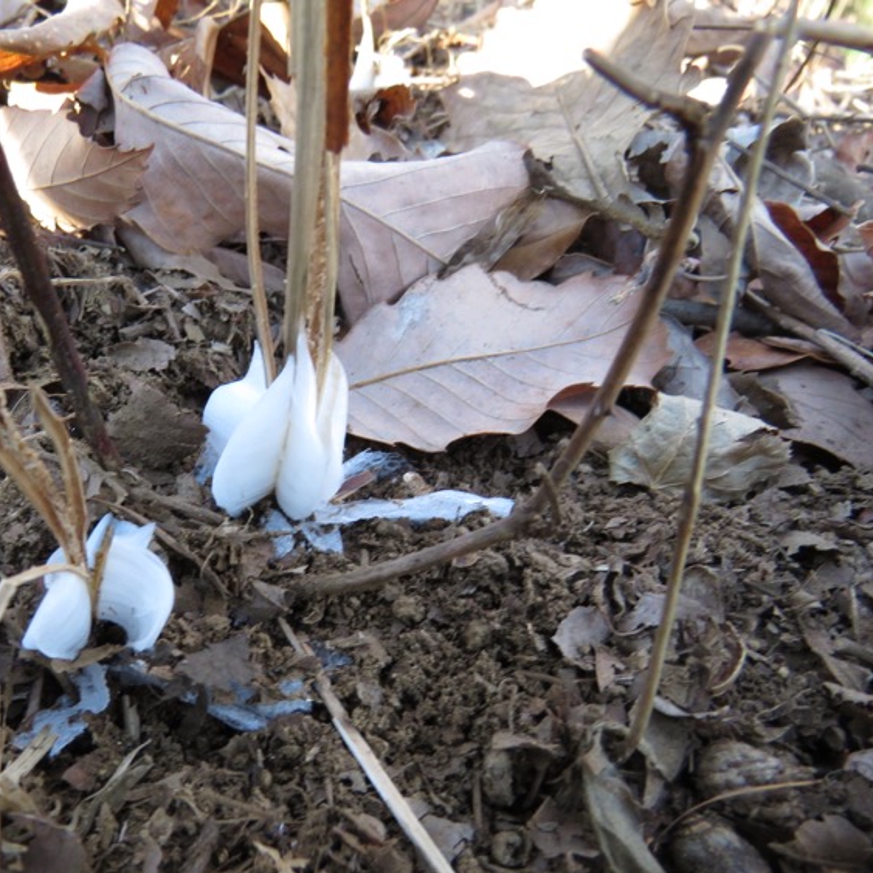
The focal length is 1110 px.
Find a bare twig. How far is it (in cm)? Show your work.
Location: (624, 358)
Edge pixels: (372, 586), (768, 37)
Size in the image = sqrt((768 - 372)^2 + (586 - 37)^2) = 677 px
Physical size: about 18.4 cm
Depth = focal length * physical size / size in the image = 1110 * 18.4 / 677 = 30.2 cm
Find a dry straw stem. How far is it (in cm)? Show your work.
Location: (709, 403)
Edge pixels: (634, 751), (796, 0)
Size in the image = sqrt((796 - 634)^2 + (751 - 0)^2) = 768 px
Physical size: about 21.8 cm
Depth = focal length * physical size / size in the image = 1110 * 21.8 / 768 = 31.5 cm
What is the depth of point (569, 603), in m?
0.394
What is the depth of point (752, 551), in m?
0.419
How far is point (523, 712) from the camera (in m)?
0.366
